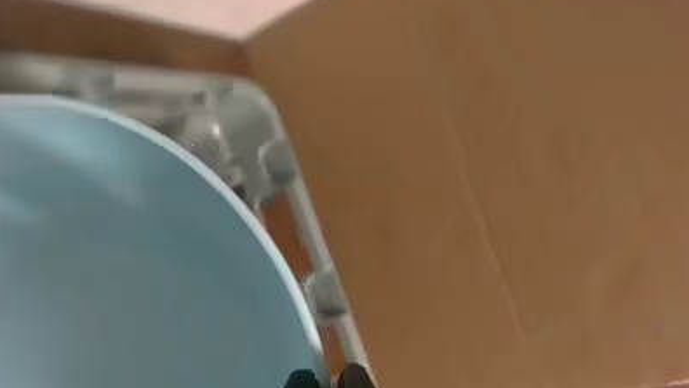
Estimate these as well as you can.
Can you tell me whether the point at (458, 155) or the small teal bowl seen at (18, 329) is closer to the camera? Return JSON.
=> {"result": "small teal bowl seen at (18, 329)"}
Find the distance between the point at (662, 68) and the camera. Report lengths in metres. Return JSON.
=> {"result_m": 0.40}
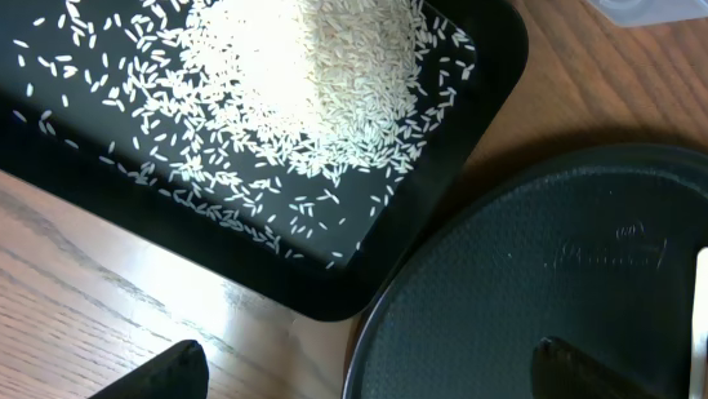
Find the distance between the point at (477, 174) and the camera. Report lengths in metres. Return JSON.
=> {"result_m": 0.26}
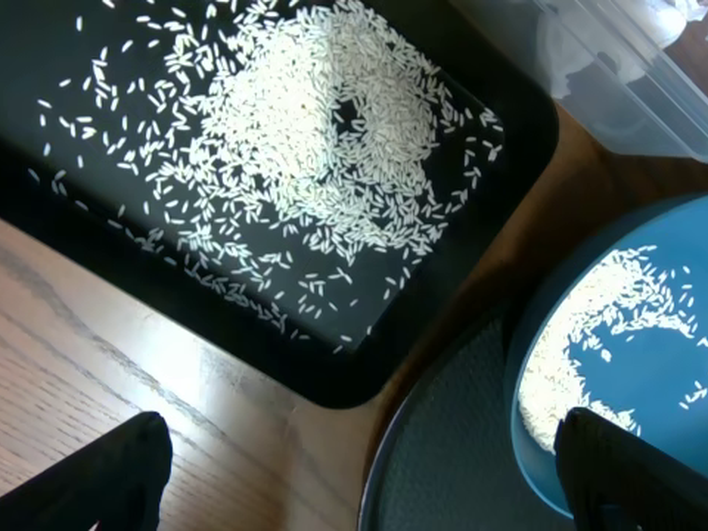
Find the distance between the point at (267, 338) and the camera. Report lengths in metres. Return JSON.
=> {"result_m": 0.27}
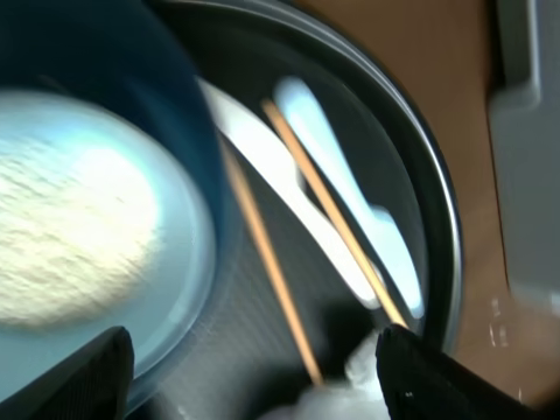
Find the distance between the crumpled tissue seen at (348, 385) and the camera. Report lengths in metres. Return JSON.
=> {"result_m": 0.25}
